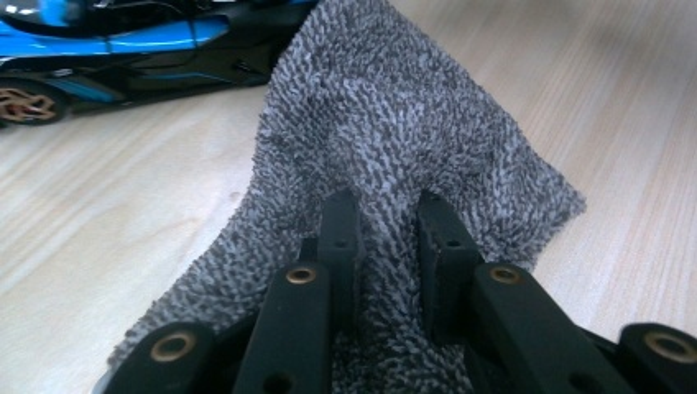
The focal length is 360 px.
**I'd like the distance from the camera to the surface at [96, 153]. Report lengths in cm. Just the number.**
12.0

**What is the distance between the camera and the surface at [464, 58]? Report lengths in cm. Just the number.**
15.4

**how far away is the surface at [214, 91] from the grey terry cloth at [395, 130]
Report lengths in cm. Just the number.**
7.9

